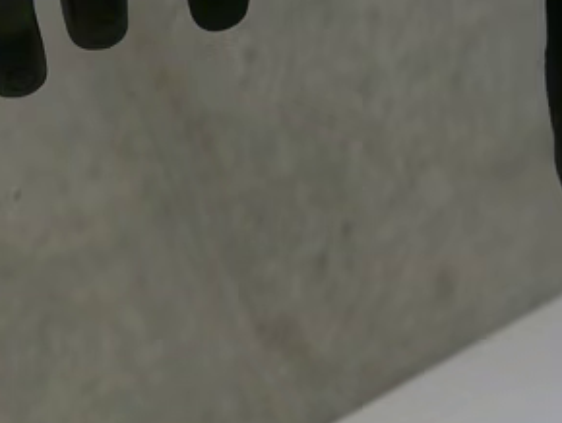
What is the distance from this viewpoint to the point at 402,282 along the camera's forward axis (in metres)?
0.773

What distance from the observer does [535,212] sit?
837 millimetres

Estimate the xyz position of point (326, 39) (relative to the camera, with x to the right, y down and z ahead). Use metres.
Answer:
(0.042, -0.161, 0.757)

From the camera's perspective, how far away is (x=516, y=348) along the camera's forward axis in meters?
0.746

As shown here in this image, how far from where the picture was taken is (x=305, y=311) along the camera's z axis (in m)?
0.731

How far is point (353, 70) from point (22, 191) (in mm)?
335

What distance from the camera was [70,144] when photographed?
2.170ft

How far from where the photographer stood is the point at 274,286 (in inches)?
28.43

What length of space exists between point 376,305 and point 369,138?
0.164 metres

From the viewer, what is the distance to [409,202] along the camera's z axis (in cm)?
78.0

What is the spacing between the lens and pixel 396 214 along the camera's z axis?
2.540 feet

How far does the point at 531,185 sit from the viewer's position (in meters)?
0.837

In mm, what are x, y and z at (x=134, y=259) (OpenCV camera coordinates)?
(-131, 43, 675)

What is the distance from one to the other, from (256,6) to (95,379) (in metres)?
0.371

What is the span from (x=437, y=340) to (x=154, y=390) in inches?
11.75

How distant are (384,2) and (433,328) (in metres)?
0.327

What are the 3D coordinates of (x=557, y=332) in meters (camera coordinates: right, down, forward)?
(0.268, 0.119, 0.745)

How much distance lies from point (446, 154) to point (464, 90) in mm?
69
